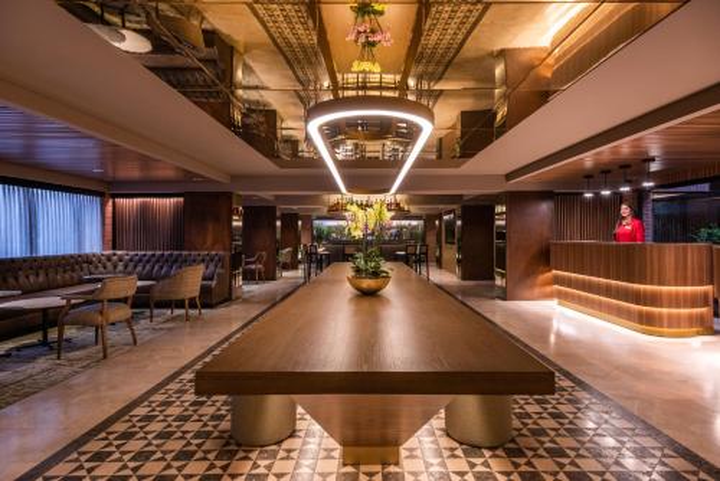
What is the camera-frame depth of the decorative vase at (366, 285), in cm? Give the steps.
Edge pixels: (347, 279), (390, 280)
Physical span parallel to the image plane ≈ 33.4 cm
Span in pixels = √((390 − 347)² + (280 − 279)²) = 43 px
Focal length ≈ 430 px
Distance = focal length × physical span / span in pixels = 430 × 33.4 / 43 = 334.0 cm
